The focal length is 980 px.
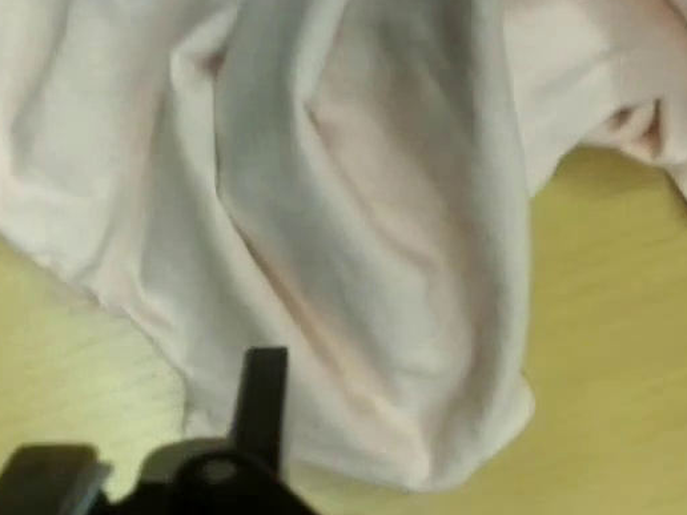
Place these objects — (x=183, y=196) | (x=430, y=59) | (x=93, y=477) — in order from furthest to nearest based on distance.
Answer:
(x=183, y=196), (x=430, y=59), (x=93, y=477)

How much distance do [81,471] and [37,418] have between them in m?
0.242

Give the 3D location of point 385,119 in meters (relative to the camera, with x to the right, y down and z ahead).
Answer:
(0.013, -0.044, 0.310)

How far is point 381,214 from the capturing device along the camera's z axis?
1.038 ft

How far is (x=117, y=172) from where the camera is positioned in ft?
1.109

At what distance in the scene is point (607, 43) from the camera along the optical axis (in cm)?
34.2

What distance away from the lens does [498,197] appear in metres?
0.296

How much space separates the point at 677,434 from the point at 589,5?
6.40 inches

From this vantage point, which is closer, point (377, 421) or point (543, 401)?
point (377, 421)

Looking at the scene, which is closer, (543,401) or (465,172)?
(465,172)

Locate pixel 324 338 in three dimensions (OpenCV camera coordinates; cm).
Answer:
(-0.6, 2.7, 32.5)

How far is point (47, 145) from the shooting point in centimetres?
32.4

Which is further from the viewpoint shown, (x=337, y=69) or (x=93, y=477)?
(x=337, y=69)

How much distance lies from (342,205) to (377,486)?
0.117m

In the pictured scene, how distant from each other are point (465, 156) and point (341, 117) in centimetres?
4.3

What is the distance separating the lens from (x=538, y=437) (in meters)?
0.364

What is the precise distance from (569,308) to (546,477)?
0.065 m

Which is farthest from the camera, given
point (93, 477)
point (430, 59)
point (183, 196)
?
point (183, 196)

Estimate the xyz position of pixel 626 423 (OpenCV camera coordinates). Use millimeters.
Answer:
(107, 63, 367)

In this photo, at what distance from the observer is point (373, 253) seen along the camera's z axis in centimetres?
30.5

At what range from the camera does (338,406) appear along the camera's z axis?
1.050 feet

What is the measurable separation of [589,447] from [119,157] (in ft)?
0.664

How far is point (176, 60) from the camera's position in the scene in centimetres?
32.7
